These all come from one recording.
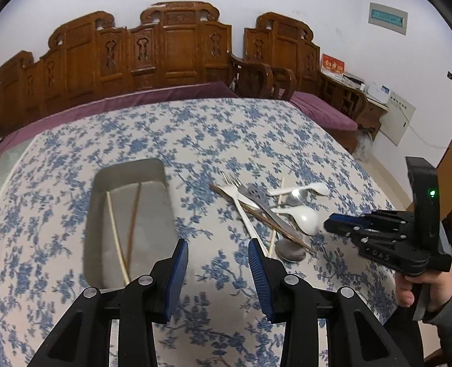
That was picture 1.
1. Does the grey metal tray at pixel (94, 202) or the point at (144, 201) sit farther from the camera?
the point at (144, 201)
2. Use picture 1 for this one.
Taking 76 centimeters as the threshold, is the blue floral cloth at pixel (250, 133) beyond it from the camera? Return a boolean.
false
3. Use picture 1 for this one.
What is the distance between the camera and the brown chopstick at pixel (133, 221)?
27.0 centimeters
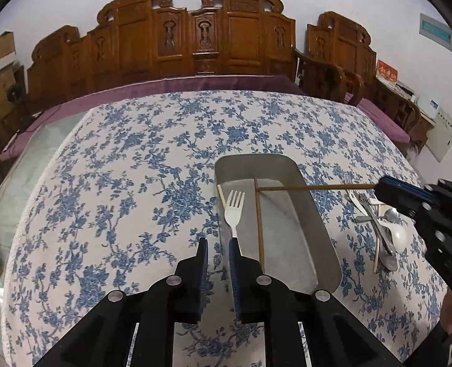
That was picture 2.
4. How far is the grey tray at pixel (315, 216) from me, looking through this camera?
22.6 centimeters
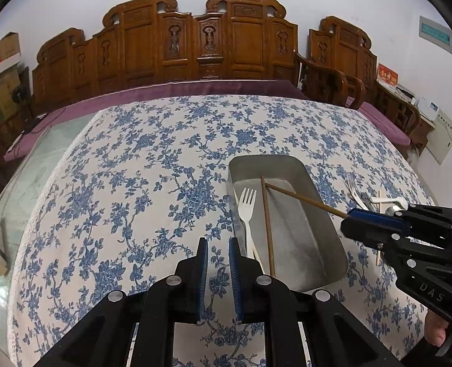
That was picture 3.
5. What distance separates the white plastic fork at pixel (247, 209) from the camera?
27.5 centimeters
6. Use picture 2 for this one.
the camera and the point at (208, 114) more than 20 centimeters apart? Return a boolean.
true
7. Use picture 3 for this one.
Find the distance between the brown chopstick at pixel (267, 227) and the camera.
26.9 centimeters
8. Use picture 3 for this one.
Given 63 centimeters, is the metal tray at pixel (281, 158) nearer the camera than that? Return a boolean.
true
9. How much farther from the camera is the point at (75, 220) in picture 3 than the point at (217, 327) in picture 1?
7.6 centimeters
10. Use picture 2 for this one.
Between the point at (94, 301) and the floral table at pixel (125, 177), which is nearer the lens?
the point at (94, 301)
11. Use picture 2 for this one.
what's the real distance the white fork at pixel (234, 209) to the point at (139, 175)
17.8 centimeters
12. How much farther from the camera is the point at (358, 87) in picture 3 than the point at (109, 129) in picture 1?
21.8 centimeters
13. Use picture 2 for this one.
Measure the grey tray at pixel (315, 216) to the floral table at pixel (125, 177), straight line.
31.2 centimeters
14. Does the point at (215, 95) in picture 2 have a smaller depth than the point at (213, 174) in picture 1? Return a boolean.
false
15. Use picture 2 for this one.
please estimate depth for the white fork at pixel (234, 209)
25.9 centimeters
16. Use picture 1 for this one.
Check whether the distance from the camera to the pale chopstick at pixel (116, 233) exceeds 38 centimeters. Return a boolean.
false
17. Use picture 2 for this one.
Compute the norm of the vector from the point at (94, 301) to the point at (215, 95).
59.8 centimeters
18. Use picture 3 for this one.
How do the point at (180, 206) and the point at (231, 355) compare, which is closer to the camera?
the point at (231, 355)
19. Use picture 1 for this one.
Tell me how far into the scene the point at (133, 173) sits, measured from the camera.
31.0 centimeters
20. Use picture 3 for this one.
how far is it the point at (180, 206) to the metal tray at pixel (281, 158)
17.8 centimeters
